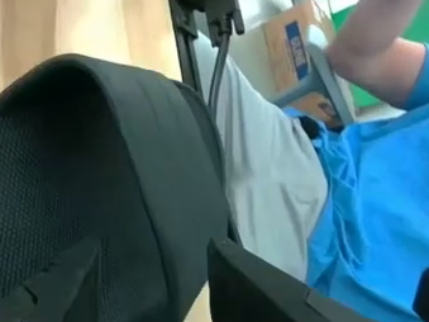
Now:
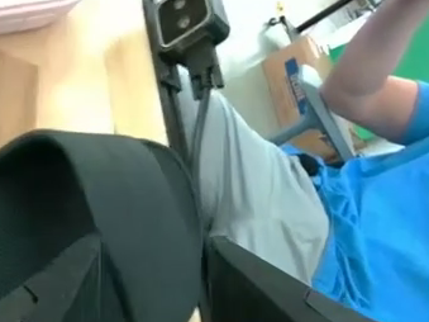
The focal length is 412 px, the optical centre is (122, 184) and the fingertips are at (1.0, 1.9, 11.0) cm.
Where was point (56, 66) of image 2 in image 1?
[74, 2]
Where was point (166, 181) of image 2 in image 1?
[196, 124]
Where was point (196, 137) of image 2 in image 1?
[214, 85]
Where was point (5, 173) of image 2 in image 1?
[30, 102]
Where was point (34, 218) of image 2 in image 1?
[60, 153]
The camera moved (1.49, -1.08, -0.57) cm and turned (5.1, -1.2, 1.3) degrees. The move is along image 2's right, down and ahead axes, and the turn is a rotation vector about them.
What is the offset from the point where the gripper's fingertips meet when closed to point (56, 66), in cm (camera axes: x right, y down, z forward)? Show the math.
In image 1: (74, 2)
Lens distortion: small
Without the rotation = (74, 2) rotated by (-5.1, 1.2, -1.3) degrees = (81, 46)
Shift in x = 81 - 56 = 25 px
Pixels from centre = 81 - 122 = -41 px
Depth = (focal length * move right - pixels from centre * move ahead) / shift = (412 * 1.49 - (-41) * (-0.57)) / 25 = (613.88 - 23.37) / 25 = 590.51 / 25 = 23.6 cm
Right of the camera = (x - centre x) * depth / focal length = (56 - 122) * 23.6 / 412 = -3.8 cm
Down from the camera = (y - centre y) * depth / focal length = (66 - 184) * 23.6 / 412 = -6.8 cm
Offset = (right, down, depth) - fingertips = (-3.8, -6.8, 23.6) - (1.0, 1.9, 11.0) = (-4.8, -8.7, 12.6) cm
If I closed now, would that point be between the fingertips? no
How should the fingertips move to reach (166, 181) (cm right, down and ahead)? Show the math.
In image 1: (196, 124)
Lens distortion: small
Without the rotation = (196, 124) rotated by (-5.1, 1.2, -1.3) degrees = (203, 159)
Shift in x = 203 - 166 = 37 px
Pixels from centre = 203 - 122 = 81 px
Depth = (focal length * move right - pixels from centre * move ahead) / shift = (412 * 1.49 - 81 * (-0.57)) / 37 = (613.88 - (-46.17)) / 37 = 660.05 / 37 = 17.8 cm
Right of the camera = (x - centre x) * depth / focal length = (166 - 122) * 17.8 / 412 = 1.9 cm
Down from the camera = (y - centre y) * depth / focal length = (181 - 184) * 17.8 / 412 = -0.1 cm
Offset = (right, down, depth) - fingertips = (1.9, -0.1, 17.8) - (1.0, 1.9, 11.0) = (0.9, -2.0, 6.8) cm
If I closed now, would that point be between the fingertips? no
